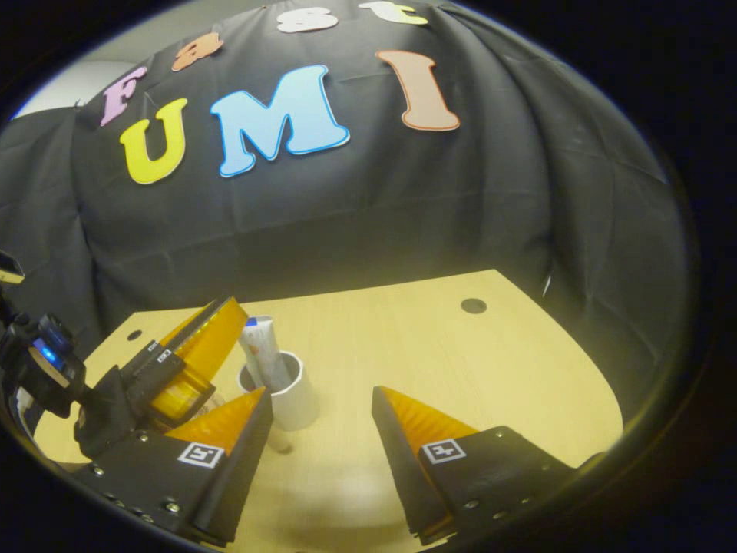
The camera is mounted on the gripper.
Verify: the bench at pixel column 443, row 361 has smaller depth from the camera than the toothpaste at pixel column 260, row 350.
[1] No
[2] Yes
1
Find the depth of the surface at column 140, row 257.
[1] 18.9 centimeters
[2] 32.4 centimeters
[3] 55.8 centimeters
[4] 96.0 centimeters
3
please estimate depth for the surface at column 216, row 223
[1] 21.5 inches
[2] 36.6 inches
1
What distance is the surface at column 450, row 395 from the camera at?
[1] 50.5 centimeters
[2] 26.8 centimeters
2
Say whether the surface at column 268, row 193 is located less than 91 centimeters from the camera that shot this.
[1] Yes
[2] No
1
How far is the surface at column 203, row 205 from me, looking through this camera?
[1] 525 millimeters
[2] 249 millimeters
1
